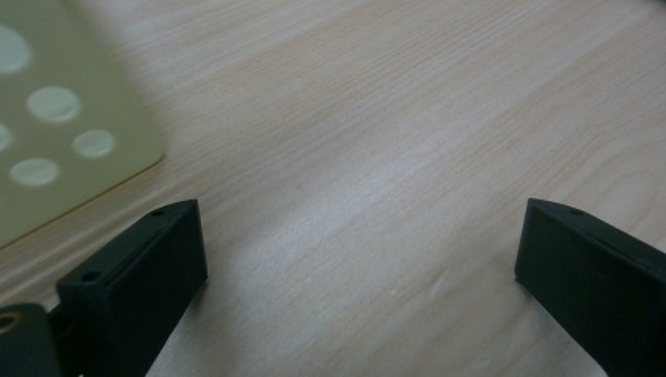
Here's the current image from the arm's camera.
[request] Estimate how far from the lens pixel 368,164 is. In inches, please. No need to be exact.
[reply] 5 in.
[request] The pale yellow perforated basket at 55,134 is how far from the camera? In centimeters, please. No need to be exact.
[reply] Maybe 8 cm.
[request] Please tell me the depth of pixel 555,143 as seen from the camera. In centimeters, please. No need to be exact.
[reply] Around 12 cm.
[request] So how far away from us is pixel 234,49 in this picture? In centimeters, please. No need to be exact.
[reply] Pixel 234,49 sits about 14 cm away.
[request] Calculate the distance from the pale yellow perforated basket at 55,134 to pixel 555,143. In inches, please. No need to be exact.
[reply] Somewhere around 6 in.
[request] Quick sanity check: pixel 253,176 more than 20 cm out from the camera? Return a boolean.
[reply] false
